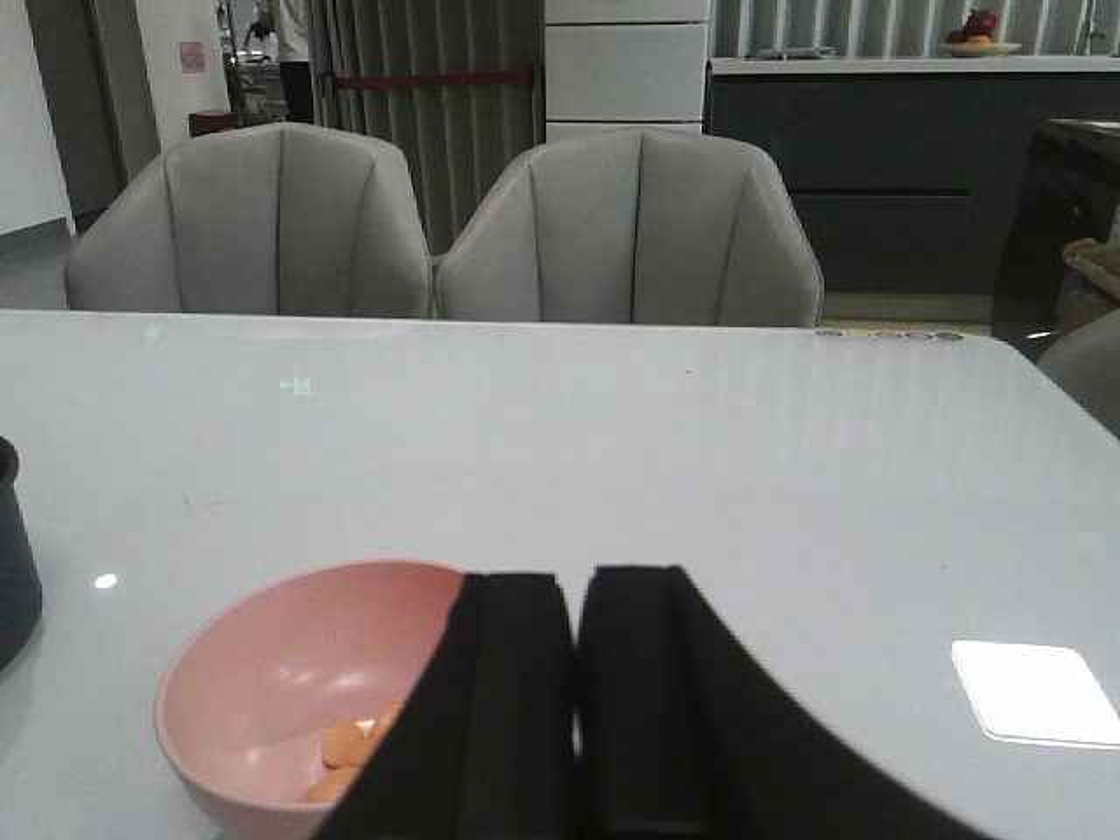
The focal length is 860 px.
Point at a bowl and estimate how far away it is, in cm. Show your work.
Pixel: (333, 646)
Edges: (216, 616), (368, 720)
Size in pixels = sqrt((368 - 216)^2 + (720 - 616)^2) = 184 px
Physical size ≈ 7.7 cm
Distance from the camera = focal length * physical size / size in pixels = 860 * 7.7 / 184 = 36.0 cm
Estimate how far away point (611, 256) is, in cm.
116.3
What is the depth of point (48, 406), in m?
0.704
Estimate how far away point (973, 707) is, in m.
0.379
